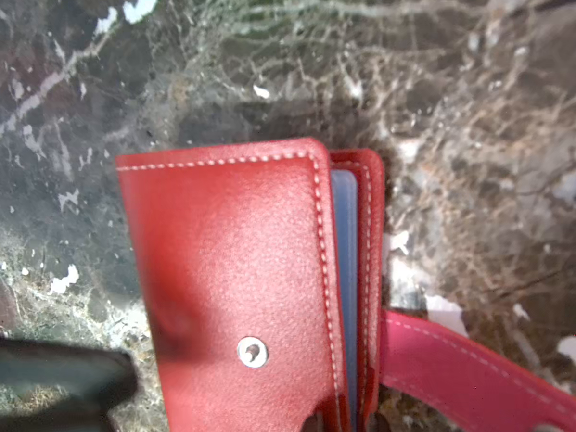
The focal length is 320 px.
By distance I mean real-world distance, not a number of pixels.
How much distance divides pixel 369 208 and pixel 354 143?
2.1 cm

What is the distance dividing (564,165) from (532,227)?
0.014 metres

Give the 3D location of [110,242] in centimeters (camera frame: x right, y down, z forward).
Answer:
(-7.9, 1.2, 16.3)

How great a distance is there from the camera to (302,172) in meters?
0.076

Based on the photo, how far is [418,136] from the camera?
0.261 ft

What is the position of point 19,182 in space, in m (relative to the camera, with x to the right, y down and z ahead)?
(-0.141, -0.016, 0.203)

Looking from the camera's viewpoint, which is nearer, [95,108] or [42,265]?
[95,108]

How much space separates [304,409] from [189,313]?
1.69 inches

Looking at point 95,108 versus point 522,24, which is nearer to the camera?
point 522,24

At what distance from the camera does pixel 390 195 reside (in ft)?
0.279

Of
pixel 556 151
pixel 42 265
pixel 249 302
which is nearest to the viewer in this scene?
pixel 556 151

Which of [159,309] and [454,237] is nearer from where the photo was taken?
[454,237]

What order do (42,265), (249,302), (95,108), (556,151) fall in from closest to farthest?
(556,151), (249,302), (95,108), (42,265)

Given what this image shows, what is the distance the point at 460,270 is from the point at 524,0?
0.187ft

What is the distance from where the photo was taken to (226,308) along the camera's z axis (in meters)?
0.093

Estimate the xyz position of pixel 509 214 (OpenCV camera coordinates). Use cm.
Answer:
(5.2, 0.0, 6.9)

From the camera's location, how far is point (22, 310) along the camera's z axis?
0.740 ft

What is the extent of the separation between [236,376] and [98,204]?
10.8 cm

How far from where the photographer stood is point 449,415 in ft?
0.243

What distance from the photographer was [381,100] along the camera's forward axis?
8.4 centimetres

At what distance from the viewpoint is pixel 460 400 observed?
0.071 m

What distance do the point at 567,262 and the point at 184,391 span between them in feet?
0.376

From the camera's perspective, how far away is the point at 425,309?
3.22 inches
